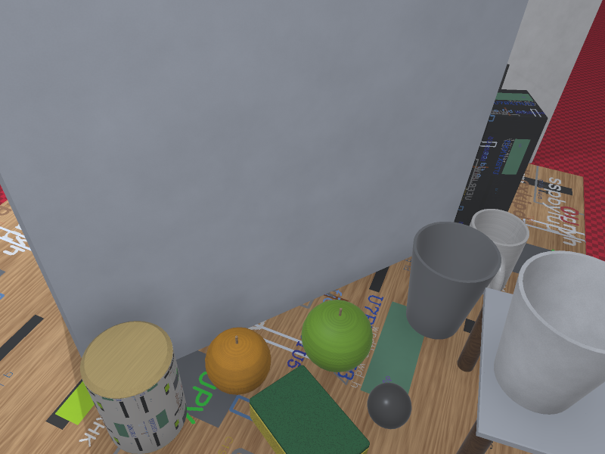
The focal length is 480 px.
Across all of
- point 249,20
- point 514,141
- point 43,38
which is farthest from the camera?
point 514,141

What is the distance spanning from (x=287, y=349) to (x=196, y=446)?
0.137 m

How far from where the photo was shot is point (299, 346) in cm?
54.2

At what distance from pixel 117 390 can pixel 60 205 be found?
14.9 cm

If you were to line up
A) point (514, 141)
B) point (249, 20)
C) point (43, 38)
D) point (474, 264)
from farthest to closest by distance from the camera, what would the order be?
point (514, 141), point (474, 264), point (249, 20), point (43, 38)

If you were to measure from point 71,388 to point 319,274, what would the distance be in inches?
11.33

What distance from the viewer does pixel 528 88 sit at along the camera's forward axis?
1.725m

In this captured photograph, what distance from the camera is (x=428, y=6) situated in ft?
1.340

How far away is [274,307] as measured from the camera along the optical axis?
0.560 meters

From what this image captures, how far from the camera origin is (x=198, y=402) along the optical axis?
0.488m

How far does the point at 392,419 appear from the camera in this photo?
45.1cm

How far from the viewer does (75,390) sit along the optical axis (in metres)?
0.493

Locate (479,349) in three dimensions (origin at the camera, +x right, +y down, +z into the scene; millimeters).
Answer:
(182, 126, 499)

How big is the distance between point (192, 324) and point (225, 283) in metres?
0.059

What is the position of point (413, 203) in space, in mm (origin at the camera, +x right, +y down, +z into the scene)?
(133, -29, 580)

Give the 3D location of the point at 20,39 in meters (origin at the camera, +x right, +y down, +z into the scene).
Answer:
(-0.158, -0.105, 0.271)

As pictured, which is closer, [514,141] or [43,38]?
[43,38]

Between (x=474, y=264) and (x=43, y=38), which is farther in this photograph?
(x=474, y=264)

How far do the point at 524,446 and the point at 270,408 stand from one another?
215 mm

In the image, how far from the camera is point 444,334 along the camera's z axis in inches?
21.61

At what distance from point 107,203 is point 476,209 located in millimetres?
477

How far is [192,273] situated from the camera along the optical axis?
1.495ft
